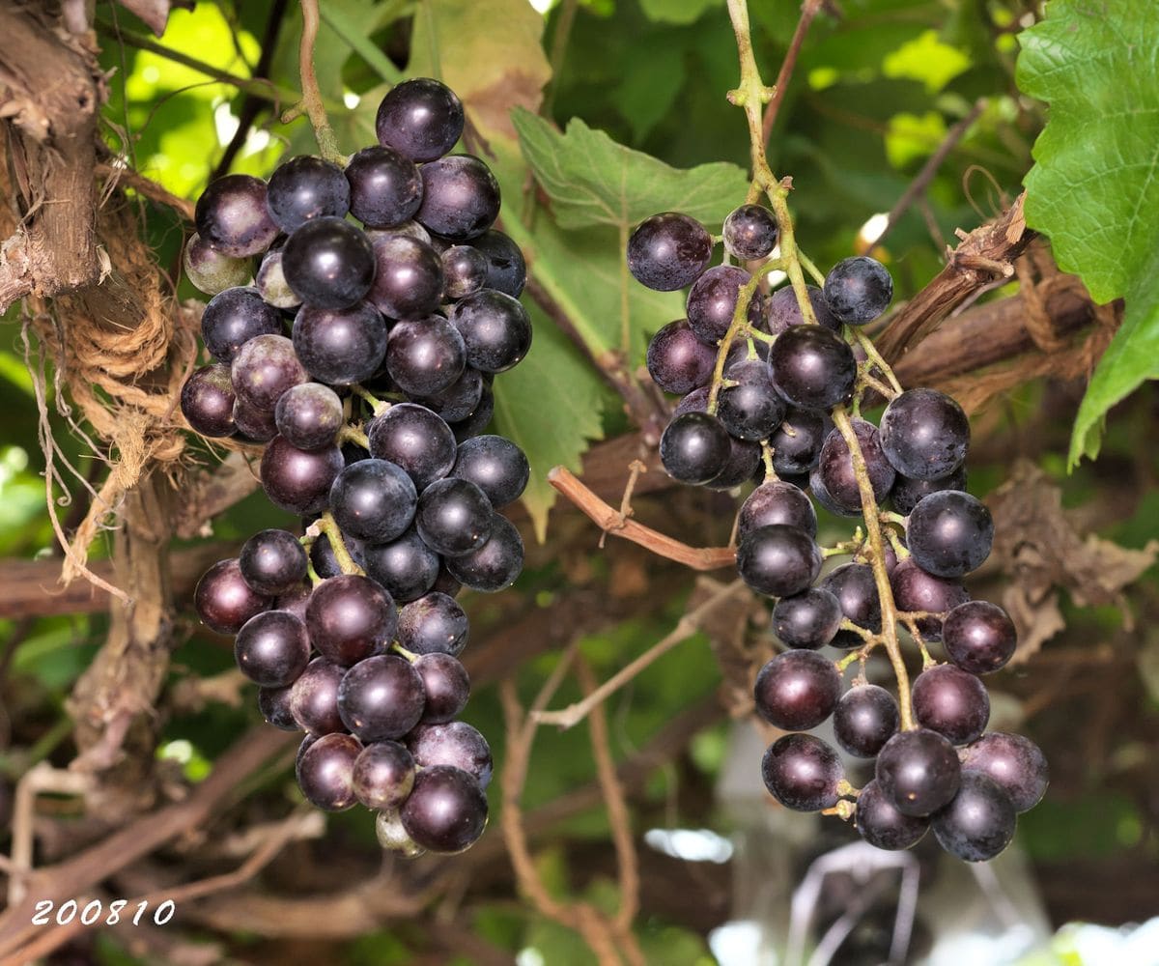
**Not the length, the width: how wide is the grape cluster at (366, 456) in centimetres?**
about 6.4 cm

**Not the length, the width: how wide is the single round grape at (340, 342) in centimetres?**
about 1.8 cm

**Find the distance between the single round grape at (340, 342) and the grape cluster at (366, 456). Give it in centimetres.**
about 3.4 cm

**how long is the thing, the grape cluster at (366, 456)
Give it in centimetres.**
about 14.6 cm

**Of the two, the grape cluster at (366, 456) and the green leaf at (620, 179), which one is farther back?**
the green leaf

